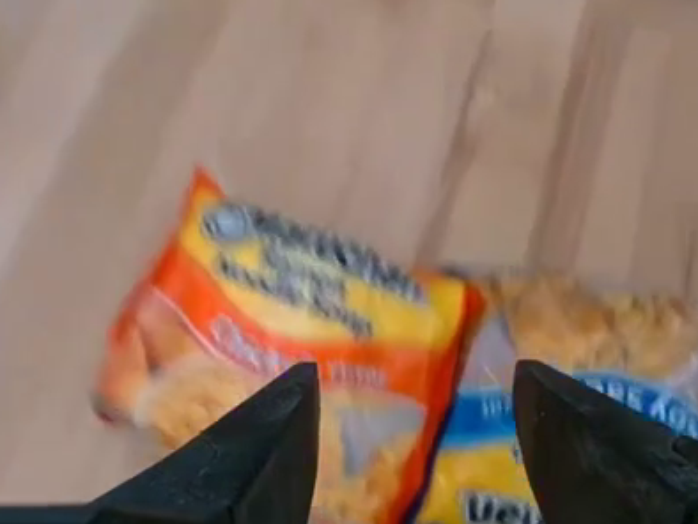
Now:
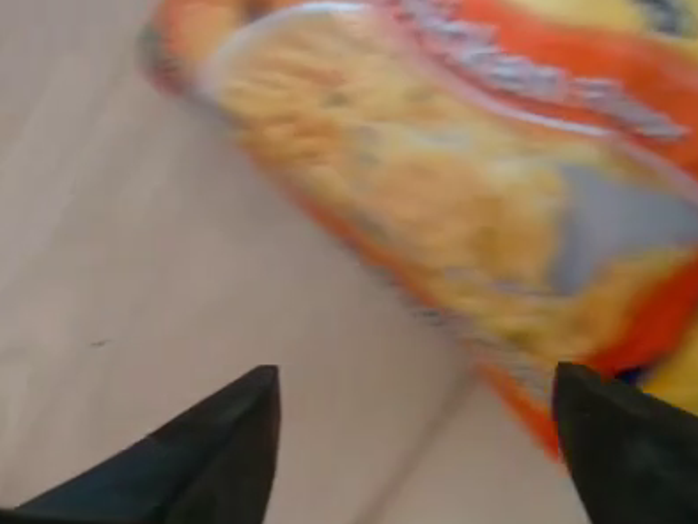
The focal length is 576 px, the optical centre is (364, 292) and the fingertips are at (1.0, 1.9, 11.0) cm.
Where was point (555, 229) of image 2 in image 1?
[341, 442]
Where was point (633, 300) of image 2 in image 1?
[399, 464]
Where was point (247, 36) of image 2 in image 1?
[154, 385]
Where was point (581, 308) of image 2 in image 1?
[369, 479]
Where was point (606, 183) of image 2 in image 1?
[359, 410]
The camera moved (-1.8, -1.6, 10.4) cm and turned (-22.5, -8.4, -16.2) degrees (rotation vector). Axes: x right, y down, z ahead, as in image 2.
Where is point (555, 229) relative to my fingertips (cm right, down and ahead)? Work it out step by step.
In image 1: (341, 442)
Lens distortion: small
Without the rotation = (341, 442) rotated by (22.5, 8.4, 16.2) degrees = (417, 215)
Shift in x = 417 − 555 = -138 px
Pixels from centre = 417 − 364 = 53 px
Depth = (focal length × move right − pixels from centre × move ahead) / shift = (576 × (-1.8) − 53 × 10.4) / (-138) = (-1036.8 − 551.2) / (-138) = -1588 / (-138) = 11.5 cm
Right of the camera = (x − centre x) × depth / focal length = (555 − 364) × 11.5 / 576 = 3.8 cm
Down from the camera = (y − centre y) × depth / focal length = (229 − 292) × 11.5 / 576 = -1.3 cm
From the fingertips = (right, down, depth) − fingertips = (3.8, -1.3, 11.5) − (1.0, 1.9, 11.0) = (2.8, -3.2, 0.5) cm
If I closed now, would that point be between the fingertips? no
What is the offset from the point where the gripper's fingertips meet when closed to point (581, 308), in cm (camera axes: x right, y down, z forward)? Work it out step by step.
In image 1: (369, 479)
Lens distortion: small
Without the rotation = (369, 479) rotated by (22.5, 8.4, 16.2) degrees = (433, 256)
Shift in x = 433 − 581 = -148 px
Pixels from centre = 433 − 364 = 69 px
Depth = (focal length × move right − pixels from centre × move ahead) / shift = (576 × (-1.8) − 69 × 10.4) / (-148) = (-1036.8 − 717.6) / (-148) = -1754.4 / (-148) = 11.9 cm
Right of the camera = (x − centre x) × depth / focal length = (581 − 364) × 11.9 / 576 = 4.5 cm
Down from the camera = (y − centre y) × depth / focal length = (308 − 292) × 11.9 / 576 = 0.3 cm
From the fingertips = (right, down, depth) − fingertips = (4.5, 0.3, 11.9) − (1.0, 1.9, 11.0) = (3.5, -1.6, 0.9) cm
If I closed now, would that point be between the fingertips? maybe
